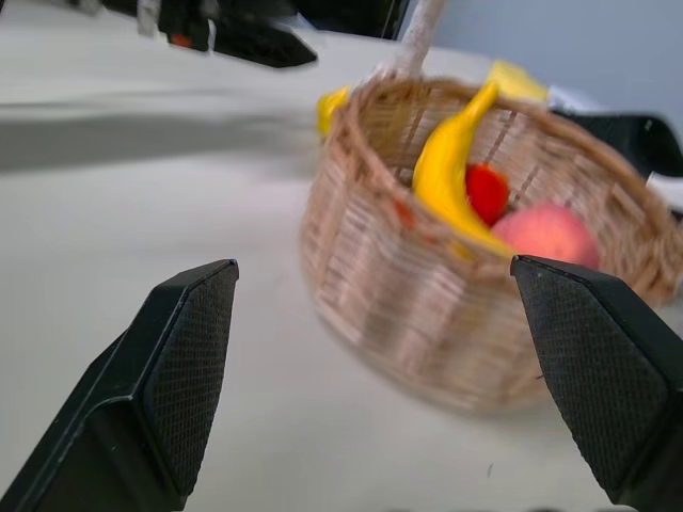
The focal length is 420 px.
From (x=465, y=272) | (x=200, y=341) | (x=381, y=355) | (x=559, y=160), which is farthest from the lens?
(x=559, y=160)

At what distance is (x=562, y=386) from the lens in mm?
81

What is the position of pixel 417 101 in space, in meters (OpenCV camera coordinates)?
(0.057, -0.106, 0.291)

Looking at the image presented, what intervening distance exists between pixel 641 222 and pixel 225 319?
22.3 centimetres

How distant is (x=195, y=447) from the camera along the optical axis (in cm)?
7.2

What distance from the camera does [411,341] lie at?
7.98 inches

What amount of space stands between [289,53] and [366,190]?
18.4 centimetres

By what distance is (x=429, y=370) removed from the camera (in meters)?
0.21

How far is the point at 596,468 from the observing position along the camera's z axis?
7.0 cm

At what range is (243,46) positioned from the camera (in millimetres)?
288

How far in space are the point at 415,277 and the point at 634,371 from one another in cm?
12.0

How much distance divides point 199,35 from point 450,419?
0.893 feet

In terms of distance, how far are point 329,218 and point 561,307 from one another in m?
0.14

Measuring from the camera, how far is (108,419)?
56mm

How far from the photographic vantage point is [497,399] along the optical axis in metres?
0.21

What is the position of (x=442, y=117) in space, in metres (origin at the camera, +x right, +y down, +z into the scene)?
(0.078, -0.100, 0.308)

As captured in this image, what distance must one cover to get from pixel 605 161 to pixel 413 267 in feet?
0.53

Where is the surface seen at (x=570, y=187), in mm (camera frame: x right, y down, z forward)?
(155, -45, 277)

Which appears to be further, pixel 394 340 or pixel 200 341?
pixel 394 340

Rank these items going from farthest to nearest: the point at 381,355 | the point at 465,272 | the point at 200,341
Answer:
the point at 381,355, the point at 465,272, the point at 200,341

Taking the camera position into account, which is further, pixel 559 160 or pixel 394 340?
pixel 559 160

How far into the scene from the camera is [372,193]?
0.18 m

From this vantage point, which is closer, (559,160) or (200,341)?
(200,341)
